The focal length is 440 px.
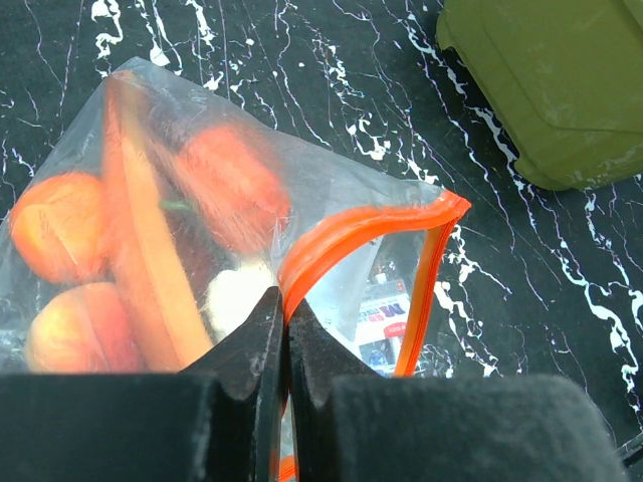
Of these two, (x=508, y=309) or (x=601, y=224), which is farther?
(x=601, y=224)

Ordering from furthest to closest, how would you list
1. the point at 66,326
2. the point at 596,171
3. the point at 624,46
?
the point at 596,171 > the point at 624,46 > the point at 66,326

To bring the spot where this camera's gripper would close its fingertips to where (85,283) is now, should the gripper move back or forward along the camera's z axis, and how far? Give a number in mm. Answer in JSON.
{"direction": "forward", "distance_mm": 123}

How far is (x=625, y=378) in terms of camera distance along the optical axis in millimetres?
405

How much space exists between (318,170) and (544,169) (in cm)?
20.5

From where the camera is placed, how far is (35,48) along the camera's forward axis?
0.32 meters

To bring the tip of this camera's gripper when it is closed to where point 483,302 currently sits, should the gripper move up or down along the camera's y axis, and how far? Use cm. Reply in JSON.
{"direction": "down", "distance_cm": 3.3}

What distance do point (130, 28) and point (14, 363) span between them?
0.883 ft

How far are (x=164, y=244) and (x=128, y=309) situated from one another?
0.159ft

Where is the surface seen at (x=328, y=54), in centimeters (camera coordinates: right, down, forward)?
(0.5, -16.9, 39.6)

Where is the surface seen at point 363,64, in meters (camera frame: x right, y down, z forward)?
(0.038, -0.162, 0.404)

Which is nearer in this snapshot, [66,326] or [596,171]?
[66,326]

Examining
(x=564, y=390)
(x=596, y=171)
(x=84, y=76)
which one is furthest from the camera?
(x=596, y=171)

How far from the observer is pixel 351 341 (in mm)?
324

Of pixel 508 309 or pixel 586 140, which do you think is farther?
pixel 508 309

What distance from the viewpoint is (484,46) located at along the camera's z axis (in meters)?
0.39

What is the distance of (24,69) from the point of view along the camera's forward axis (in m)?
0.31

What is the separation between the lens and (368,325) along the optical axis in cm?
33.1

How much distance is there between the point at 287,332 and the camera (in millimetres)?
109

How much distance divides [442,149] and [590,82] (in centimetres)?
12.2

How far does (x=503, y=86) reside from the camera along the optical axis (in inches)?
15.25

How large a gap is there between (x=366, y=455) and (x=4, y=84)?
0.39 m

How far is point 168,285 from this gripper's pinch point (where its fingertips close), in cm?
14.9

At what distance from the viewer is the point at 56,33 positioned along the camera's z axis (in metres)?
0.33

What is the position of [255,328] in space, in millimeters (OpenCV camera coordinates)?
(-16, 21, 105)

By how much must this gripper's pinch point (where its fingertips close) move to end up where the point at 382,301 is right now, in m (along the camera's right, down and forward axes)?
(0.059, 0.027, 0.191)

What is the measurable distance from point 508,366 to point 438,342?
2.65 inches
